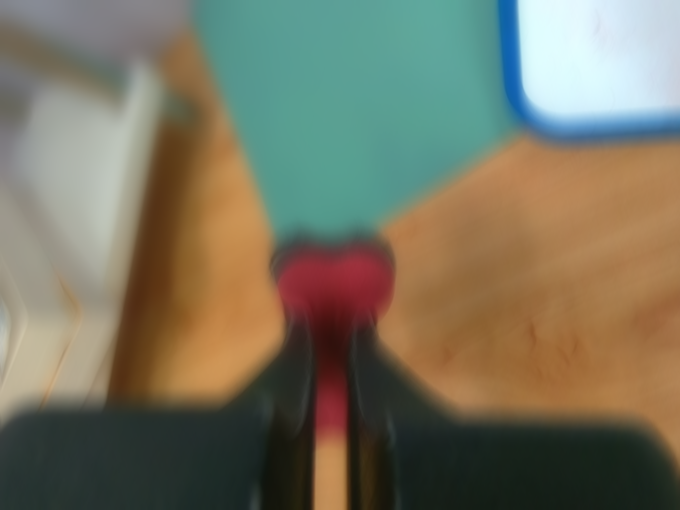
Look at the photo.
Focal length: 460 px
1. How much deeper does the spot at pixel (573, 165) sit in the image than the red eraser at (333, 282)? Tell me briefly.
Just about 7.4 centimetres.
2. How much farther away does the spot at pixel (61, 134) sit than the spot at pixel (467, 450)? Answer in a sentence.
It's 31.5 centimetres farther away.
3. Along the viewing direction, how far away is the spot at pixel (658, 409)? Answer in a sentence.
I'd estimate 17.0 centimetres.
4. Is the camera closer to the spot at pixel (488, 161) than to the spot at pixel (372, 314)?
no
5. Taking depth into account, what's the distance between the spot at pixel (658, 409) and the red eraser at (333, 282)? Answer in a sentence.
My estimate is 13.8 centimetres.
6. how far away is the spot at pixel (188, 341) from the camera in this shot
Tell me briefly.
33.1 centimetres or so.
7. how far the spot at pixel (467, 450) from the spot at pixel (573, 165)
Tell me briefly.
approx 19.6 centimetres
